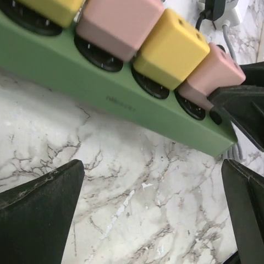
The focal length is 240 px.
If the gripper moves 36 mm in the direction it points, is it still short of the strip at (94,82), or not? Answer yes or no. Yes
How should I move, left or right, to get my gripper in line with the strip at (94,82)? Left
